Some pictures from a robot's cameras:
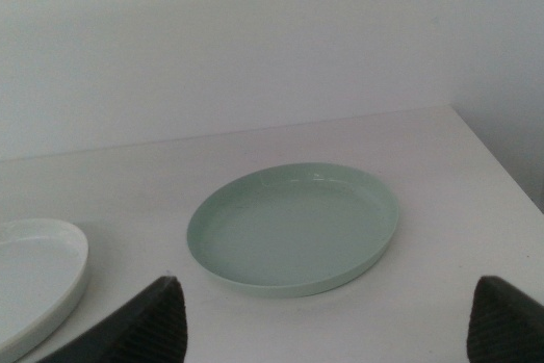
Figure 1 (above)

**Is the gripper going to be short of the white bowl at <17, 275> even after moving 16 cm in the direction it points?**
yes

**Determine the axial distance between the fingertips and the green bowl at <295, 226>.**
29.1 cm

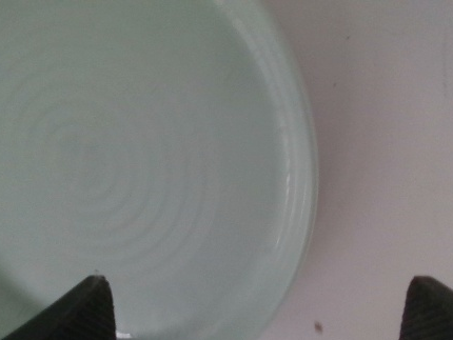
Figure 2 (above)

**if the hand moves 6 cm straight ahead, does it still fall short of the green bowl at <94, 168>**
yes

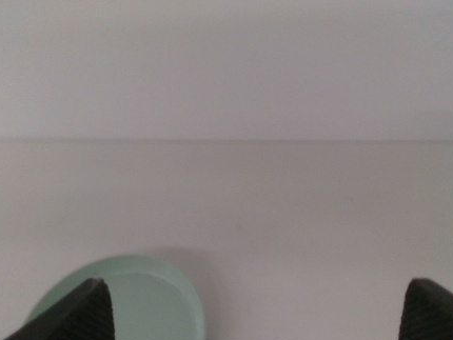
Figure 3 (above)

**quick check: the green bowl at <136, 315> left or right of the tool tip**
left

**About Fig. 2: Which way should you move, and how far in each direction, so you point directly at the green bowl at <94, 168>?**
left: 6.6 cm, then up: 0.7 cm

